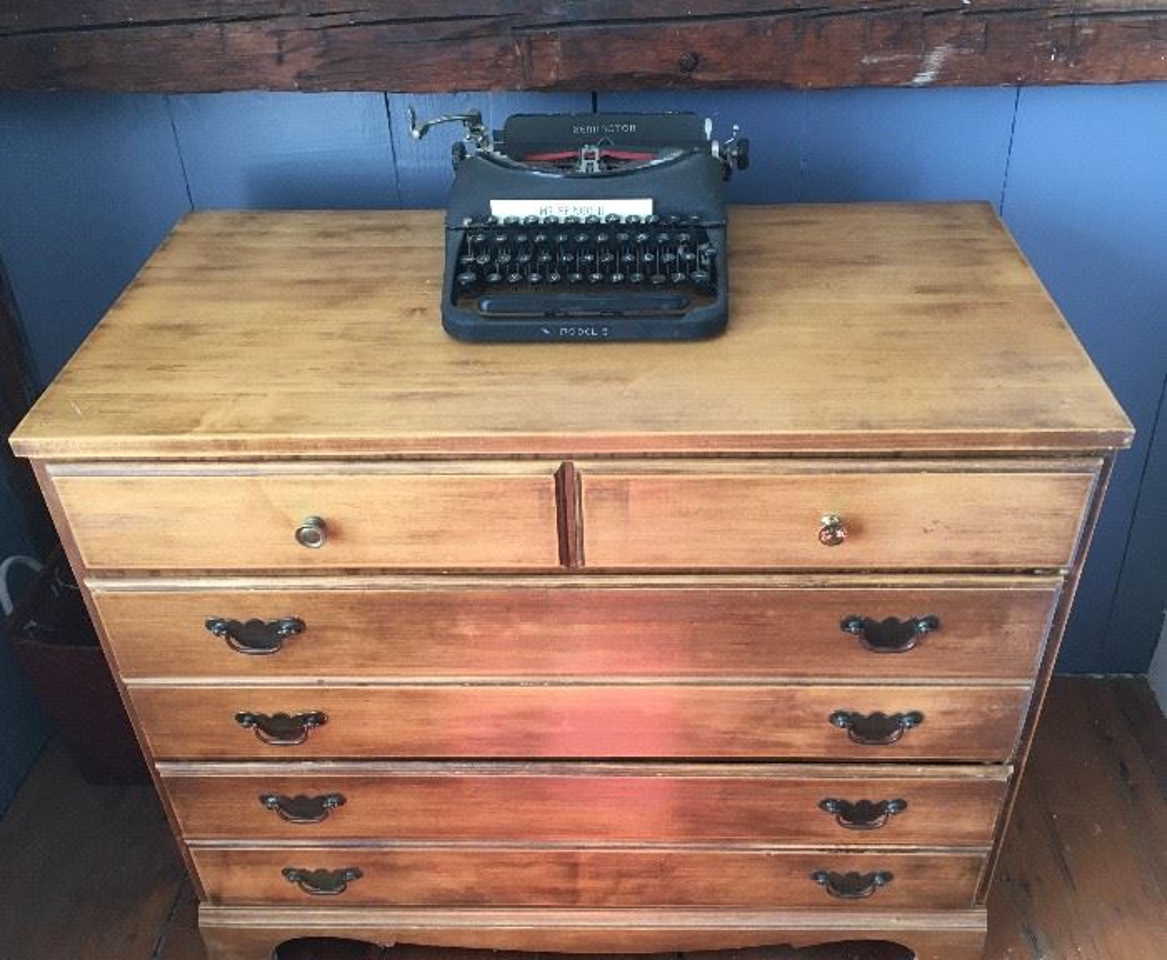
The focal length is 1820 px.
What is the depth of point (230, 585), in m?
1.870
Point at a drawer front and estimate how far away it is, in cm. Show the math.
Pixel: (580, 632)
Edge pixels: (107, 632), (1041, 632)
Size in the image = 1041 − 107 = 934 px
True size ≈ 96.9 cm
Distance = focal length × true size ÷ size in the image = 1820 × 96.9 ÷ 934 = 188.8 cm
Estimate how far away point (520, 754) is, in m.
2.008
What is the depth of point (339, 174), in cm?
225.8
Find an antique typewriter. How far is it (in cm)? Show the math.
Pixel: (586, 229)
Edge pixels: (445, 235), (722, 219)
Size in the image = √((722 − 445)² + (235 − 219)²) = 277 px
True size ≈ 29.2 cm
Distance = focal length × true size ÷ size in the image = 1820 × 29.2 ÷ 277 = 191.9 cm
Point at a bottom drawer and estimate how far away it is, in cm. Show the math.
Pixel: (591, 879)
Edge pixels: (197, 865), (977, 879)
Size in the image = √((977 − 197)² + (879 − 865)²) = 780 px
True size ≈ 91.2 cm
Distance = focal length × true size ÷ size in the image = 1820 × 91.2 ÷ 780 = 212.8 cm
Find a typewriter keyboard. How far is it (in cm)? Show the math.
Pixel: (587, 265)
Edge pixels: (457, 265), (717, 265)
Size in the image = 717 − 457 = 260 px
True size ≈ 27.1 cm
Distance = focal length × true size ÷ size in the image = 1820 × 27.1 ÷ 260 = 189.7 cm
